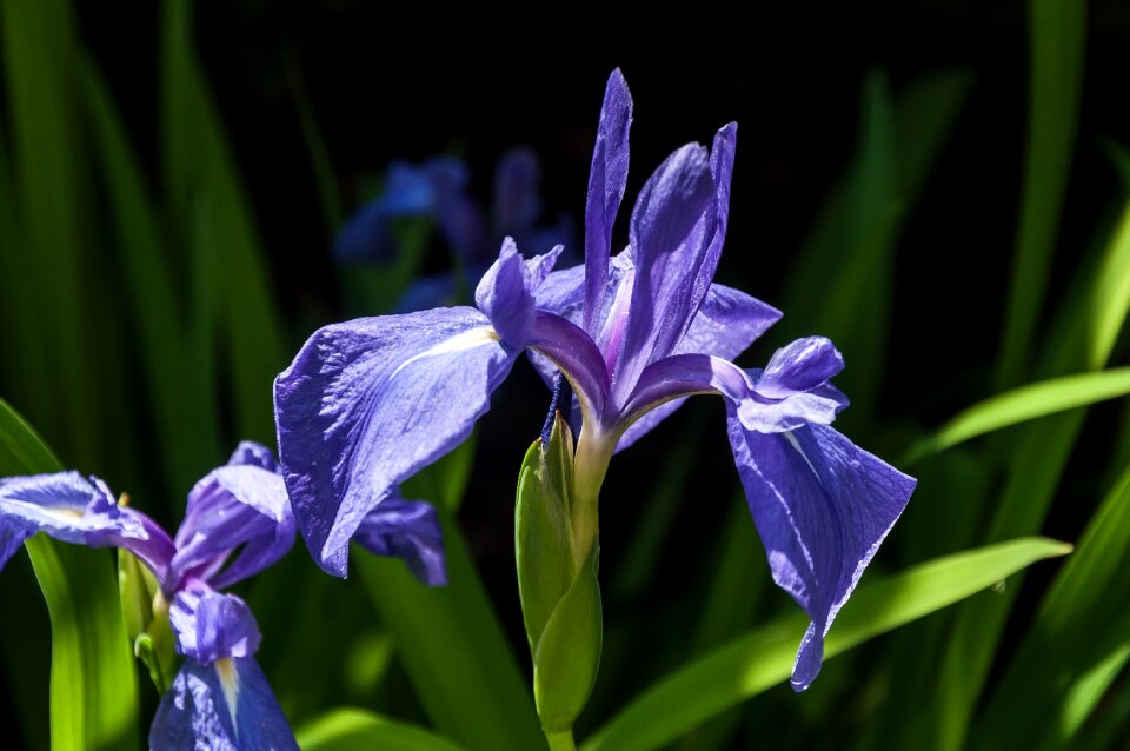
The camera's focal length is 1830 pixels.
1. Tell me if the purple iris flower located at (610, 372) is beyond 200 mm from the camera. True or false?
True
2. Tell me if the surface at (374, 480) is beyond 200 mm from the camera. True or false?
True
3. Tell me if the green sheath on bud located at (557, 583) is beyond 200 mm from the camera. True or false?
True
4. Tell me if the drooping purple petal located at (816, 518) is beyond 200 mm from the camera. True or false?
True
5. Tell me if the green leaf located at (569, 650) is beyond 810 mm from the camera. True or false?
False
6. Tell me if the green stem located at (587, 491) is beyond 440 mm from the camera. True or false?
False
